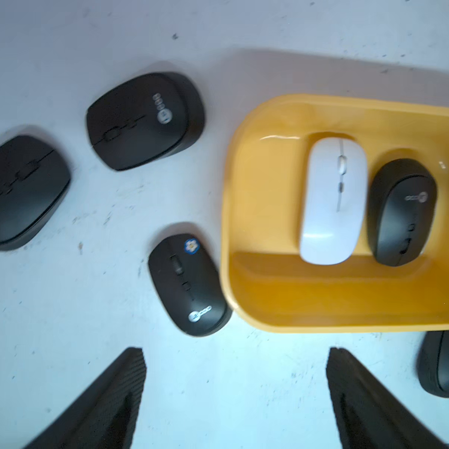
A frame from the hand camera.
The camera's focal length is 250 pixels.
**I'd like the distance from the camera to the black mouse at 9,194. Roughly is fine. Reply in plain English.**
The black mouse at 9,194 is at a depth of 8 in.

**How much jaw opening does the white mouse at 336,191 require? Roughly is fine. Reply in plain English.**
The real width of the white mouse at 336,191 is roughly 2 in.

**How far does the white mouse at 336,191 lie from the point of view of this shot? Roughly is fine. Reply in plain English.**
The white mouse at 336,191 sits 9 in from the camera.

